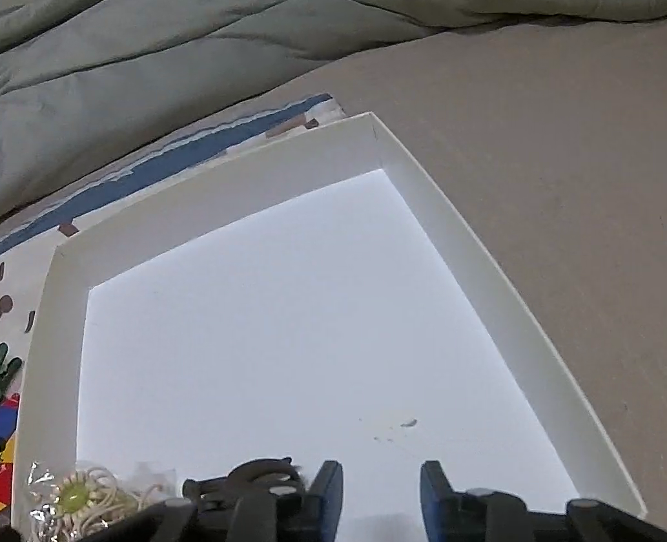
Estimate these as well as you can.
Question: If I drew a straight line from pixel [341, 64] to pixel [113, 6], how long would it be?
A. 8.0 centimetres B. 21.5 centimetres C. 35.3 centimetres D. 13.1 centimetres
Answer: C

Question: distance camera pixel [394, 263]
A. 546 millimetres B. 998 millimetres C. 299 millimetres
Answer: C

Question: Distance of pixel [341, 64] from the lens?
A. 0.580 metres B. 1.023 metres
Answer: A

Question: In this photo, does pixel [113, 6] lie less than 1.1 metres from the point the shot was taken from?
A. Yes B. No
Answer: A

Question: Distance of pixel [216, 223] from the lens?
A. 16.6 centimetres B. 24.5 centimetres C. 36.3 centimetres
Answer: C

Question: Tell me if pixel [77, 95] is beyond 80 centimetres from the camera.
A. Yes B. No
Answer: B

